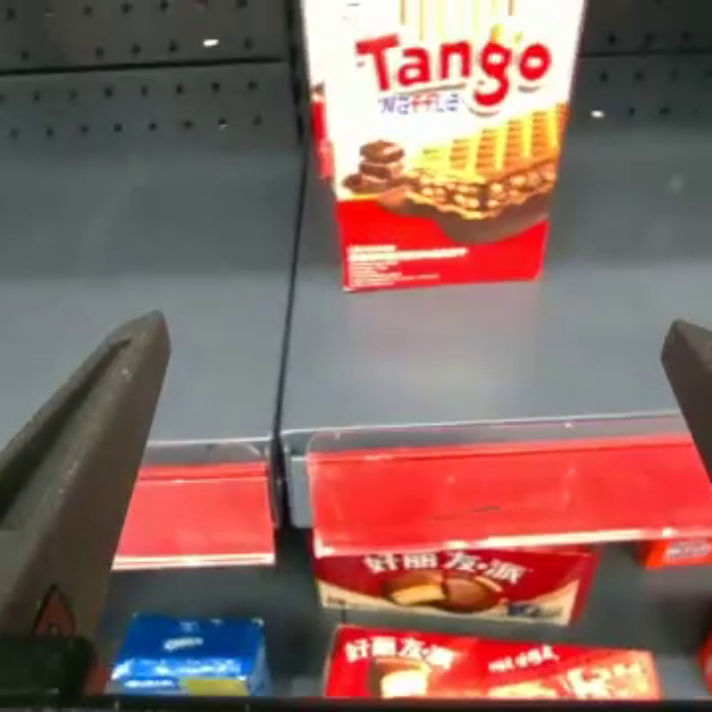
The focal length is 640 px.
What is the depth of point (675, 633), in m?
0.605
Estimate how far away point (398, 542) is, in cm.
25.7
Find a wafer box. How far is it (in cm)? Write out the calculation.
Pixel: (438, 72)
Endpoints: (317, 145), (562, 145)
Span in the image = 562 - 317 = 245 px
True span ≈ 11.0 cm
Depth = focal length · true span / span in the image = 640 · 11.0 / 245 = 28.7 cm
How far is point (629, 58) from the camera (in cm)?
46.3
